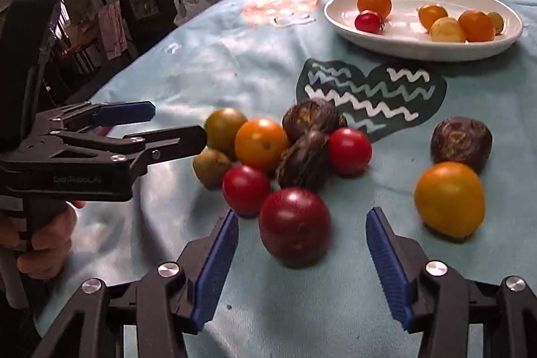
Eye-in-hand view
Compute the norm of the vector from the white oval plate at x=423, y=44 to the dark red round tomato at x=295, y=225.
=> roughly 19.1 centimetres
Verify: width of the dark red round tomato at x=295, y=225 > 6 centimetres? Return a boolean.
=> false
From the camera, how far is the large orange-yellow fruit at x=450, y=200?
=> roughly 12.5 centimetres
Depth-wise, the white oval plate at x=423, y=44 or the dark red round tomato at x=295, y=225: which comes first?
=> the dark red round tomato
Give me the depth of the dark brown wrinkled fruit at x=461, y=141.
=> roughly 15.9 centimetres
